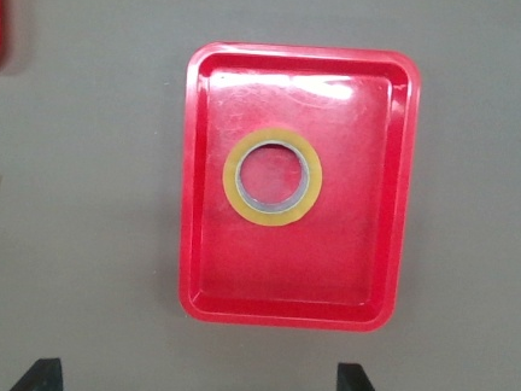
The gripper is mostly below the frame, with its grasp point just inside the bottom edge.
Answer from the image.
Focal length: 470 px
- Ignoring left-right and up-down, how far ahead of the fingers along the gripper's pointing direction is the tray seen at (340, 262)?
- I'd say 0.416 metres.
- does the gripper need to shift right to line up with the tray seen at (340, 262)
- yep
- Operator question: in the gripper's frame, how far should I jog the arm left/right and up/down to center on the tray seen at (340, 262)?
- You'd move 0.148 metres right and 0.063 metres down.
